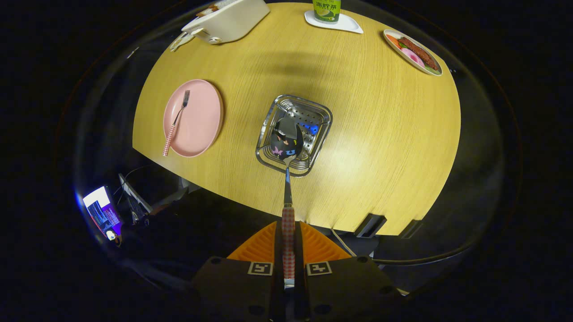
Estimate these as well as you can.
**In this picture, how far from the camera is the wooden table at (380, 134)? In centimetres, please. Roughly is fine.**
Maybe 23 centimetres.

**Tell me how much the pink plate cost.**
The photo doesn't show what the pink plate cost.

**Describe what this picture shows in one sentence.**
A fisheye view from a gripper shows a light wooden table with a pink plate, a metal tray holding a dark patterned item, a green container and a plate of food-like items.

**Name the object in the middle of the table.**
A shiny metal tray

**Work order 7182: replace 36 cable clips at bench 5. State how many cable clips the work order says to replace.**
The work order says to replace 36 cable clips.

